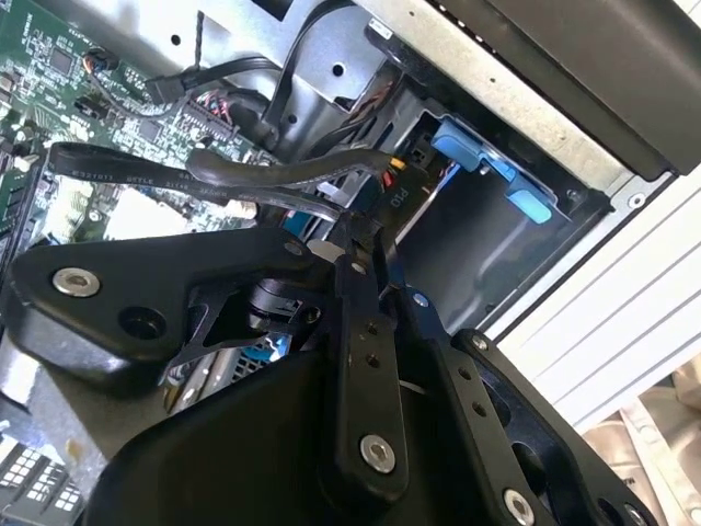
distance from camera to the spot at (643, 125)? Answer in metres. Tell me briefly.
The depth of the spot at (643, 125) is 0.121m.
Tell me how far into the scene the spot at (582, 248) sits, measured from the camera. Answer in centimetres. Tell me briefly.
From the lens, the spot at (582, 248) is about 14.5cm away.
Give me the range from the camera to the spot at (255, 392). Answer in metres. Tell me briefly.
The spot at (255, 392) is at a depth of 0.073m.
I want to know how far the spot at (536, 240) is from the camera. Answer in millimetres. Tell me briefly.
From the viewpoint of this photo, the spot at (536, 240) is 170mm away.
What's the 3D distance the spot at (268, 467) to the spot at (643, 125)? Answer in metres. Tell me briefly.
The straight-line distance between the spot at (268, 467) and the spot at (643, 125) is 0.131m.
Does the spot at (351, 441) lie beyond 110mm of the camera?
Nope
